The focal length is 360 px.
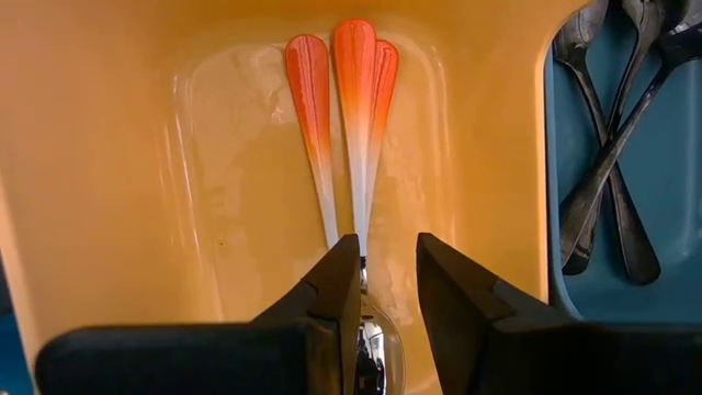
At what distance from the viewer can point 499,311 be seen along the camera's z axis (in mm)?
63

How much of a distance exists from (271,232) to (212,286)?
0.034 m

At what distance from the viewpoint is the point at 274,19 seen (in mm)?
140

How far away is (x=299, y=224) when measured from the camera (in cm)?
15.4

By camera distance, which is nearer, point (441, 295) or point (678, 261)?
point (441, 295)

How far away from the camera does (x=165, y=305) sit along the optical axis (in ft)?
0.440

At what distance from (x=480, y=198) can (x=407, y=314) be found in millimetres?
62

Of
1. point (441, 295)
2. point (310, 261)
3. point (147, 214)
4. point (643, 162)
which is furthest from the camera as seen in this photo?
point (643, 162)

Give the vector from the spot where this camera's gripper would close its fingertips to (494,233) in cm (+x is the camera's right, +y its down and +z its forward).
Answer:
(4.5, -0.5, 2.8)

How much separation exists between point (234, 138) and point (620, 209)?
0.192m

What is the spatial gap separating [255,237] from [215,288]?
0.027m

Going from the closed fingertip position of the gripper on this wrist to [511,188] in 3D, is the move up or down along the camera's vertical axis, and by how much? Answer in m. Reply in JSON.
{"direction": "up", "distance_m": 0.022}

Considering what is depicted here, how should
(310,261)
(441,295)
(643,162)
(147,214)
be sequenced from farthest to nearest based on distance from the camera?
(643,162) > (310,261) > (147,214) > (441,295)

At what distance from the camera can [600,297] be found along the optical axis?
0.188 metres

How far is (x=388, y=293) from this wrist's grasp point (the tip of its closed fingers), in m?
0.057

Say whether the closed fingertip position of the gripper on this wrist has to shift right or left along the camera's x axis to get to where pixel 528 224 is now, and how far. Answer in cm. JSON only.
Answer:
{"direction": "right", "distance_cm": 5.0}

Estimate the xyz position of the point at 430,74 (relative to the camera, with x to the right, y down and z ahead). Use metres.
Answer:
(0.035, -0.053, 0.152)

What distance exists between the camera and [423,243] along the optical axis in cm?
9.8

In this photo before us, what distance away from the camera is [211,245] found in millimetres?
150

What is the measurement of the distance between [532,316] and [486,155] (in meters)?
0.088

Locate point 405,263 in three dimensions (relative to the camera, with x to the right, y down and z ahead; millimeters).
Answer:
(25, 30, 160)

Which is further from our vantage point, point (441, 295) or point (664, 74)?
point (664, 74)

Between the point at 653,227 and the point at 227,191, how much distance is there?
0.219 meters

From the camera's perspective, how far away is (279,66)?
14.6 cm

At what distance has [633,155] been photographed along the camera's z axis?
0.598ft

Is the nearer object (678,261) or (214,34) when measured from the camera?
(214,34)

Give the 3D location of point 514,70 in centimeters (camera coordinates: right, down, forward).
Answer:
(5.6, -4.3, 12.0)
